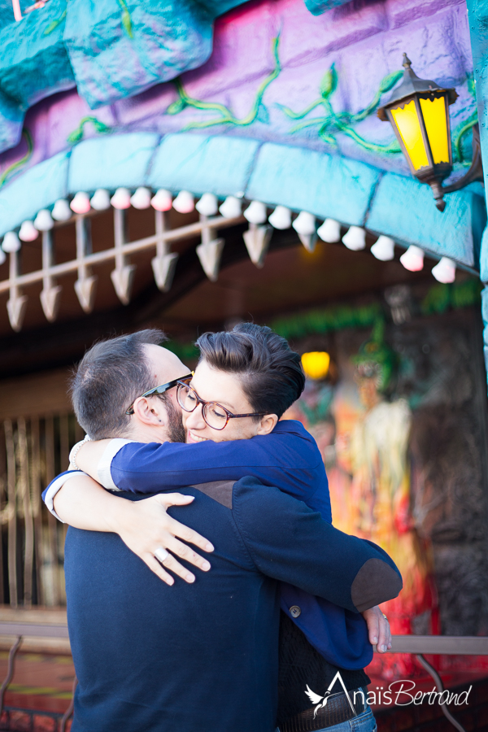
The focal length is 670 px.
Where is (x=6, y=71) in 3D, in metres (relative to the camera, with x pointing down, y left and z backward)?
(-1.47, 1.19, -3.33)

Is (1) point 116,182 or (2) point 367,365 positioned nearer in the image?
(1) point 116,182

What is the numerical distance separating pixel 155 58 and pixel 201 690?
263 centimetres

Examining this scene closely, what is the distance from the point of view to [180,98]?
298cm

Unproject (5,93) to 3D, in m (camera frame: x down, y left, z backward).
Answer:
(-1.41, 1.23, -3.45)

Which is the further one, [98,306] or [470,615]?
[98,306]

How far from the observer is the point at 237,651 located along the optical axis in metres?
1.05

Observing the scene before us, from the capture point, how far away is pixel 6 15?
3.53 m

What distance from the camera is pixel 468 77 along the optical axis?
88.0 inches

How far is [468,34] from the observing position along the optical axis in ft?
7.34

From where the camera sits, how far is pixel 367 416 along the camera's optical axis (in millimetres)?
5238

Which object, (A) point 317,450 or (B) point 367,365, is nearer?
(A) point 317,450

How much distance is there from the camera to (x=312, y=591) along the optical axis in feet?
3.48

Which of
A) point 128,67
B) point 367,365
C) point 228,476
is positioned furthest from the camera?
point 367,365

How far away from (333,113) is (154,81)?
908 millimetres

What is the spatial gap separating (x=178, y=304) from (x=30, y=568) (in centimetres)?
368

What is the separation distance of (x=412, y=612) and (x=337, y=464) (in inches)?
48.8

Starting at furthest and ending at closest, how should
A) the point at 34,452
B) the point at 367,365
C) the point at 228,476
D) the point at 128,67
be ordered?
the point at 34,452
the point at 367,365
the point at 128,67
the point at 228,476

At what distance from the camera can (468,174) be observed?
6.86 feet

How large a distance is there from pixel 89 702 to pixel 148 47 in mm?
2619

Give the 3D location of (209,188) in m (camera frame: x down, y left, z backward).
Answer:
(-0.73, 0.14, -2.75)

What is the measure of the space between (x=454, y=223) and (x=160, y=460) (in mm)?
1514

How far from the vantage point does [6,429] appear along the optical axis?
7527 mm
